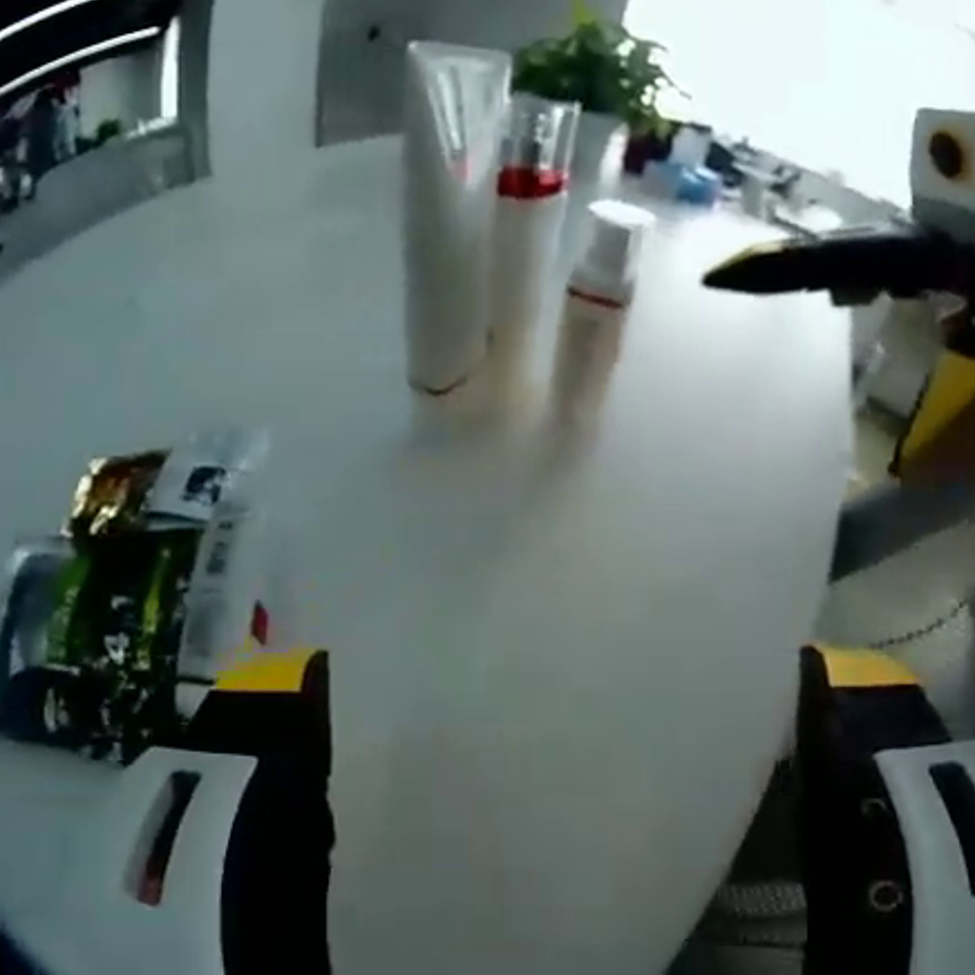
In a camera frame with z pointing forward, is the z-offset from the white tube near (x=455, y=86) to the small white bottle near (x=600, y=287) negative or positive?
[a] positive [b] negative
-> a
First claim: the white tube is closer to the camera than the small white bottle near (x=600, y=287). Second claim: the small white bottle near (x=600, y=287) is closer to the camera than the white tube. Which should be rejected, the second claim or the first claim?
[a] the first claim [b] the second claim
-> b
